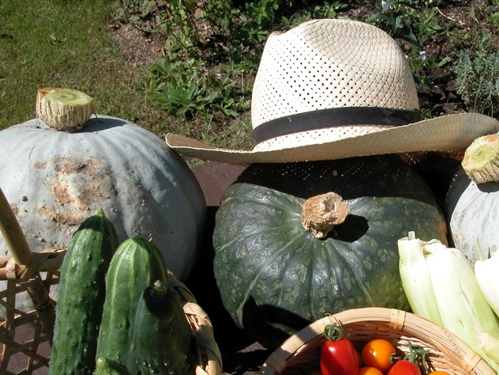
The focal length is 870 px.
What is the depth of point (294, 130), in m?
0.795
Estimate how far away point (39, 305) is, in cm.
73.1
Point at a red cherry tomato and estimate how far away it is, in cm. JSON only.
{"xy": [339, 361], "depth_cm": 71.1}
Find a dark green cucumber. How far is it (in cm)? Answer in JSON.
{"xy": [125, 297], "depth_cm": 60.6}
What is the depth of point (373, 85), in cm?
79.7
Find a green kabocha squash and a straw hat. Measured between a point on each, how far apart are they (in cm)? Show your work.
Green kabocha squash: pixel (323, 250), depth ≈ 77.5 cm
Straw hat: pixel (339, 102), depth ≈ 78.7 cm
Difference in the image plane ≈ 13.4 cm
Depth difference = 78.7 - 77.5 = 1.2 cm
Straight-line distance = sqrt(difference in the image plane^2 + depth difference^2) = sqrt(13.4^2 + 1.2^2) = 13.5 cm
